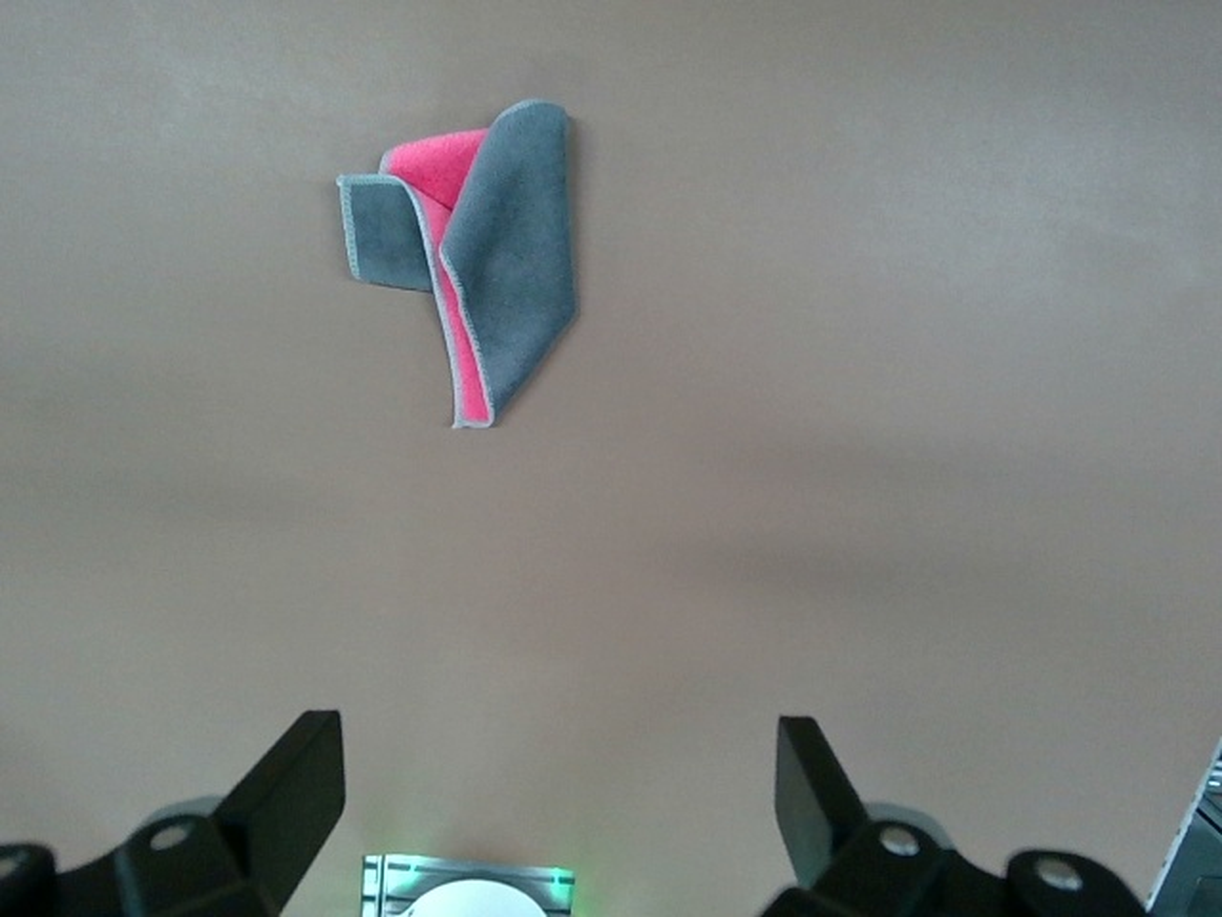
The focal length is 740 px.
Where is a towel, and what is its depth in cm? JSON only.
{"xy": [461, 218], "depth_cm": 49.4}
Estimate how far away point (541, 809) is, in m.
0.665
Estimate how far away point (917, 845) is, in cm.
10.2
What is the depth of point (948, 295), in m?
0.551
